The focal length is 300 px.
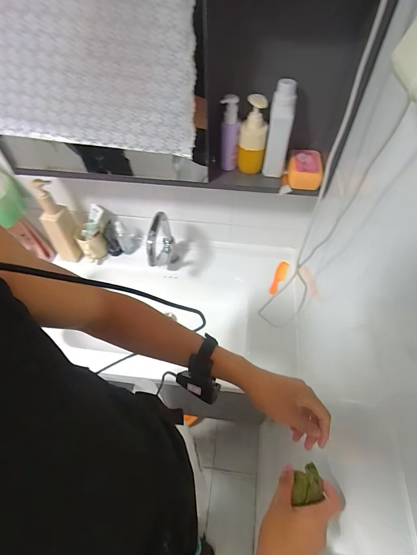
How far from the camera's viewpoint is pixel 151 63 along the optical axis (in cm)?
48.4

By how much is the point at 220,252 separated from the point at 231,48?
22.50 inches

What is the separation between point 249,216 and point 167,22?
54.7 centimetres

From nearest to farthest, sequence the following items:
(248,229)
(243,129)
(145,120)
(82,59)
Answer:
1. (82,59)
2. (145,120)
3. (243,129)
4. (248,229)

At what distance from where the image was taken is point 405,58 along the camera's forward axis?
250mm

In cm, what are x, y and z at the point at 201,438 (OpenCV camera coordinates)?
(-3.4, 79.6, 147.4)

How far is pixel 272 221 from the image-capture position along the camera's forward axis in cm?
91.2

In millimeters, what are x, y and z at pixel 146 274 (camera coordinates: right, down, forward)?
(-209, -12, 998)

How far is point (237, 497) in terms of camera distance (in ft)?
4.163

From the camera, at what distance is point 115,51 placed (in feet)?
1.548

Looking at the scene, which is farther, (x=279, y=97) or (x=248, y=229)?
(x=248, y=229)

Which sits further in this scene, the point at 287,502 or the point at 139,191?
the point at 139,191

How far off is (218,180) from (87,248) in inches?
19.53

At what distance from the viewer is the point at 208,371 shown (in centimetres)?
46.0

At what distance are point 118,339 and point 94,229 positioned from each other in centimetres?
57.0

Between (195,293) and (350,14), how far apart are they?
761 millimetres

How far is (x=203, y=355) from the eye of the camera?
0.460m

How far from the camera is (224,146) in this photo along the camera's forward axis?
2.206 ft

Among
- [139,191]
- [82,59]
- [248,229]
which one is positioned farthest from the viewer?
[248,229]

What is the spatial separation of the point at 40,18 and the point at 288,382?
65.8cm

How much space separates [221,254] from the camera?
1018 mm

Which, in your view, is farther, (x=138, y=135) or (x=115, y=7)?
(x=138, y=135)

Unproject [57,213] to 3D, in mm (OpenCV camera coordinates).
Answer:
(-436, -186, 857)
